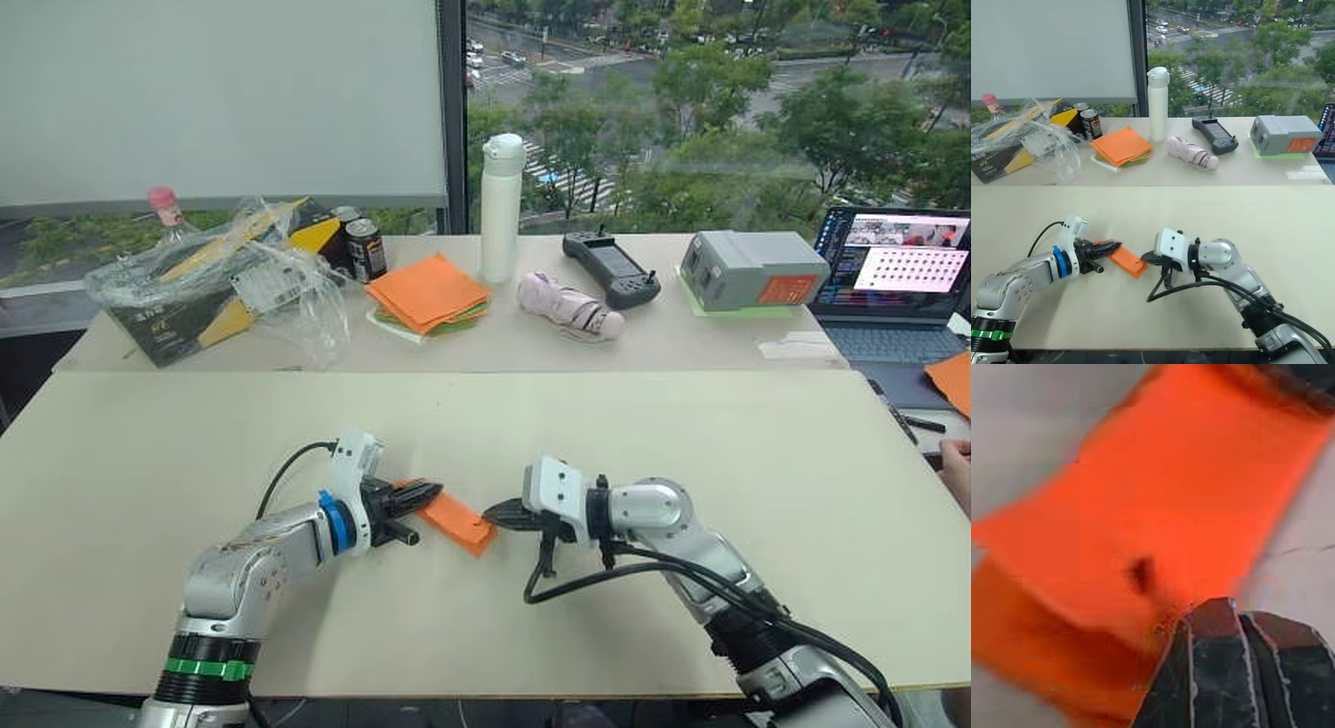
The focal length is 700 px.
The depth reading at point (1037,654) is 4in.
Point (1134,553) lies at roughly 4in from the camera.
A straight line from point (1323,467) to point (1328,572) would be 1in long.
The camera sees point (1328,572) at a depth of 5in.
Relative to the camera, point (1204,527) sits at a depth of 5in.
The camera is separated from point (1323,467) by 5in.
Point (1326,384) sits 5in from the camera.
